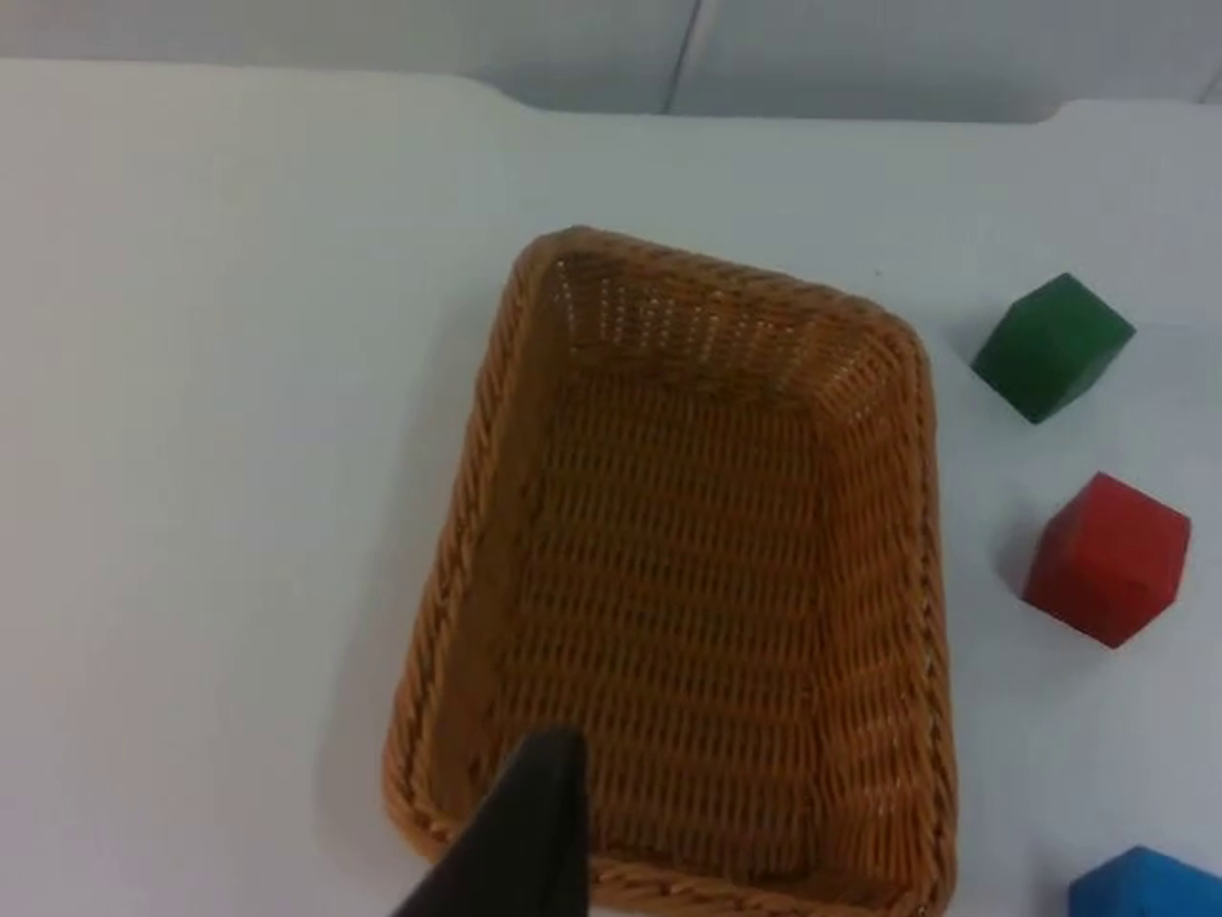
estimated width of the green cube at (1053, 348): 6.9 cm.
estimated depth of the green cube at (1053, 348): 59.0 cm.
